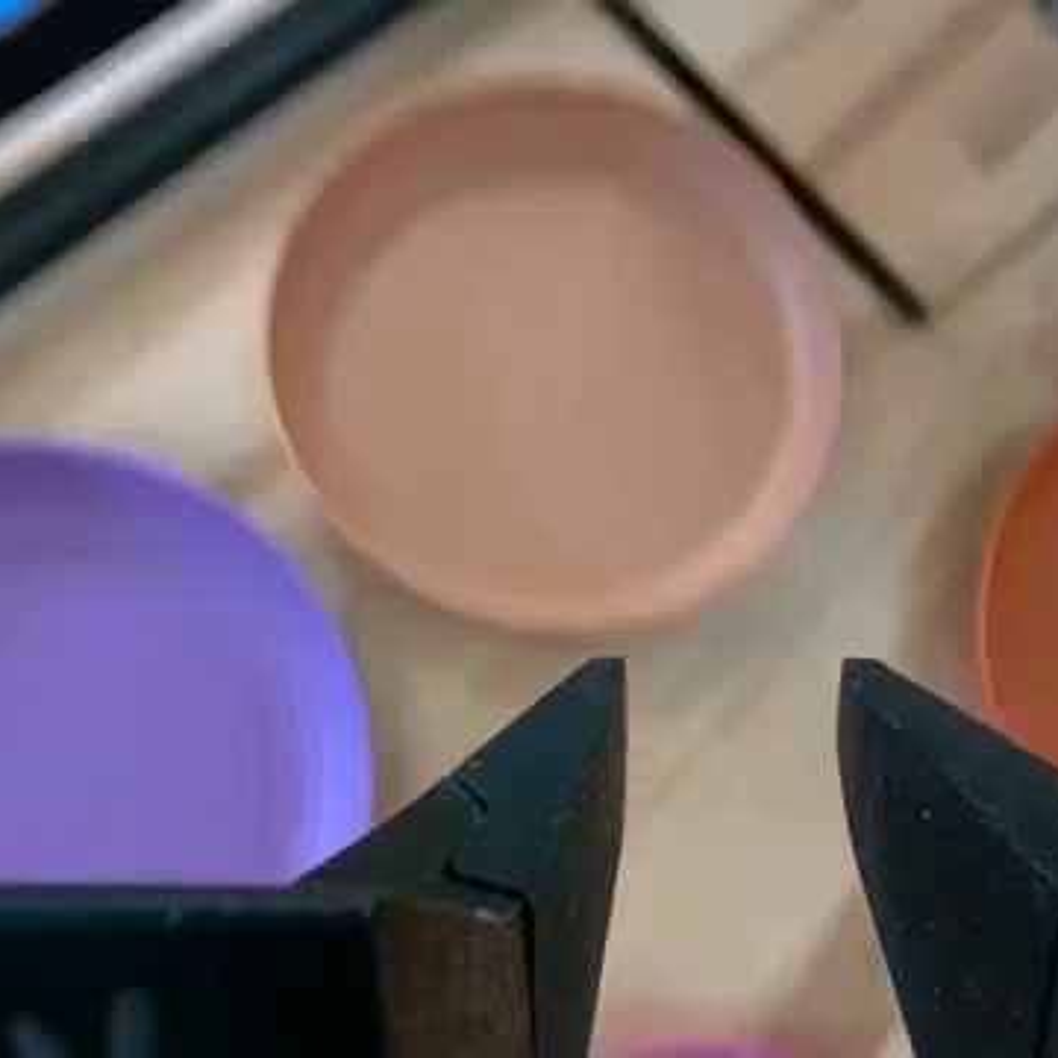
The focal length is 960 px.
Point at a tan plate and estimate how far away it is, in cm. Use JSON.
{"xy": [551, 351], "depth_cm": 32.6}
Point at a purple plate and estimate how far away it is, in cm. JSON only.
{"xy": [7, 692], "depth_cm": 27.2}
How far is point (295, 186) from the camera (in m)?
0.318
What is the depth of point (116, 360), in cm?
29.6
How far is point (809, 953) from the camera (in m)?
0.308
